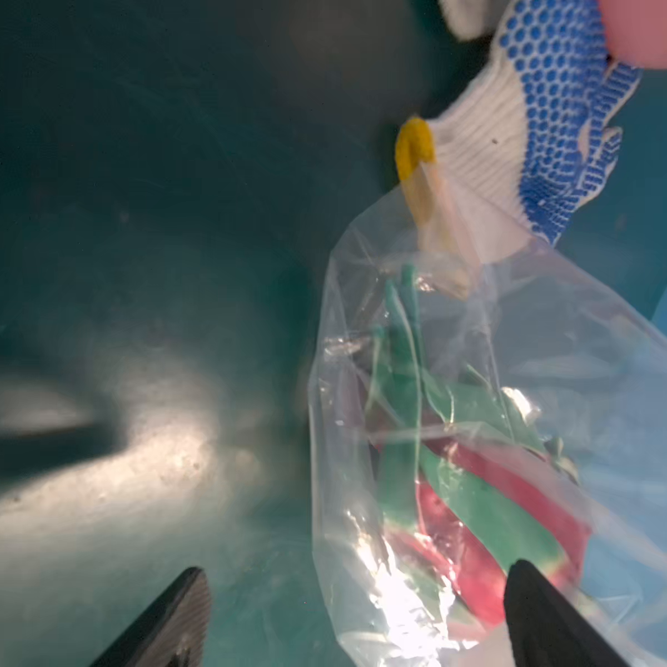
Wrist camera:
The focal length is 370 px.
In the eye-in-hand camera, how far vertically is the dotted white glove at [537, 133] from the gripper's approach line?
a) 3.7 in up b) 3.7 in down
Answer: a
The dotted white glove at [537, 133] — how far ahead of the fingertips along the approach axis?
a) 6.3 in b) 1.4 in c) 2.3 in d) 3.8 in
Answer: d
gripper to the dotted white glove at [537, 133]: go left or go right?
a) right b) left
Answer: a
